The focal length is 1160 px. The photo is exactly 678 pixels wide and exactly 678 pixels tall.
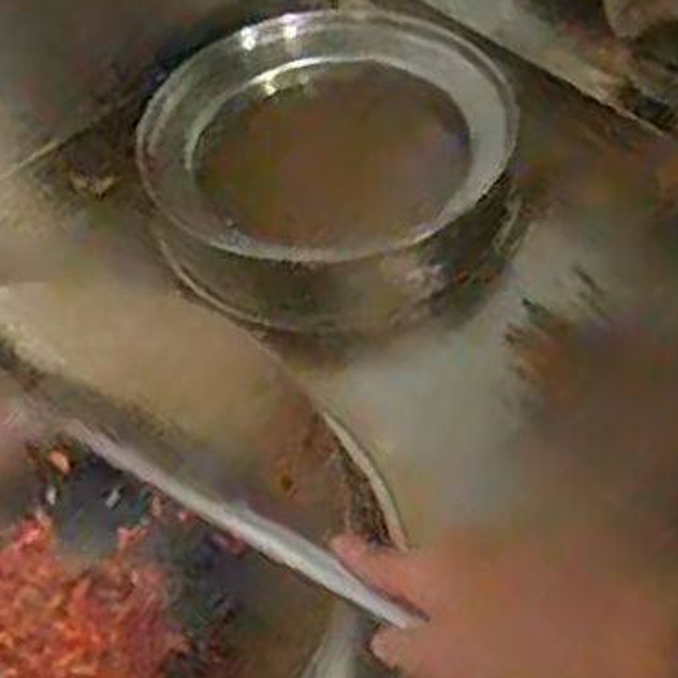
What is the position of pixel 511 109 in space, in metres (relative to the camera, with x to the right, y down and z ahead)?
(0.157, -0.208, 1.052)

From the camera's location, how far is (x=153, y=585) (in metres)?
0.764

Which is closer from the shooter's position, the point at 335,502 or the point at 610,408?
the point at 335,502

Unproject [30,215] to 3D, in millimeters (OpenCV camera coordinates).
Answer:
(-262, -105, 1021)

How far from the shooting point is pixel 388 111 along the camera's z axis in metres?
1.066

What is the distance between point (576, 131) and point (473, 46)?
0.125 metres

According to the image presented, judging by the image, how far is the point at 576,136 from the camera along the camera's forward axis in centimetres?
102.7

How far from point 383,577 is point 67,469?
1.048 ft

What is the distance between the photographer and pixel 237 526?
62.8cm

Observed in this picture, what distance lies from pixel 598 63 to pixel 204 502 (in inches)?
24.92

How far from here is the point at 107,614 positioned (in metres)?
0.755

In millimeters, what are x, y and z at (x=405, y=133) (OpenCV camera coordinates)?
(61, -188, 1066)

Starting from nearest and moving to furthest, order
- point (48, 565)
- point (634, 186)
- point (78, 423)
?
point (78, 423) → point (48, 565) → point (634, 186)

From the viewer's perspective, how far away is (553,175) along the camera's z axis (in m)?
1.032

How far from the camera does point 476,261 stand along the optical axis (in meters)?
0.993

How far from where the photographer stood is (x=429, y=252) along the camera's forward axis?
98.4 centimetres

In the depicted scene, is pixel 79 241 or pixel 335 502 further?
pixel 79 241

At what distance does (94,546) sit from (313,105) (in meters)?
0.457

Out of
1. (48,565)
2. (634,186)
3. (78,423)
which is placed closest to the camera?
(78,423)

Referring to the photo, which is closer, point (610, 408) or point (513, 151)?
point (610, 408)

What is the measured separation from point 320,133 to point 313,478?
423mm

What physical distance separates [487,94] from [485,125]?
0.093 ft

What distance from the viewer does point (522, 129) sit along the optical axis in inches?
41.28
